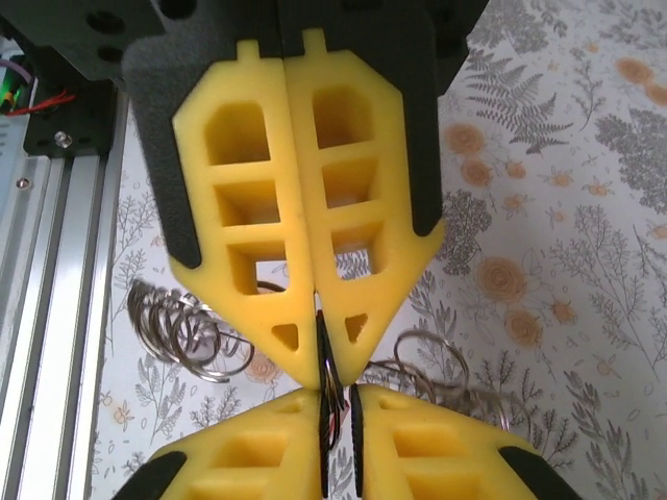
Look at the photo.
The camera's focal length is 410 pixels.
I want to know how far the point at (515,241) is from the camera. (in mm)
349 millimetres
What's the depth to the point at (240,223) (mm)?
81 millimetres
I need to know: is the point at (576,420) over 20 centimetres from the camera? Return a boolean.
true
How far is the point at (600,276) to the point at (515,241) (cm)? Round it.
8 centimetres
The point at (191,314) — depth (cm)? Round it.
30 centimetres
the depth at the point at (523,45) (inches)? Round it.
18 inches
